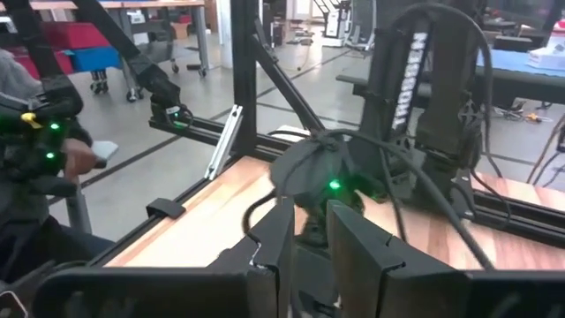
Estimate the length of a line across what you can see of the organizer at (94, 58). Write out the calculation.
True size ≈ 19.6 cm
Edge pixels: (94, 47), (96, 69)
Size in pixels = √((96 - 94)² + (69 - 47)²) = 22 px
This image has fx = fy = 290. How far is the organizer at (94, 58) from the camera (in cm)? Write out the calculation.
Depth = focal length · true size / size in pixels = 290 · 19.6 / 22 = 258.4 cm
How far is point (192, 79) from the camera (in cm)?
392.9
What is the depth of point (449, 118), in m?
0.379
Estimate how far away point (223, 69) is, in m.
4.459
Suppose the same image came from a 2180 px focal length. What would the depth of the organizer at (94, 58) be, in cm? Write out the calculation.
Depth = focal length · true size / size in pixels = 2180 · 19.6 / 22 = 1942.2 cm
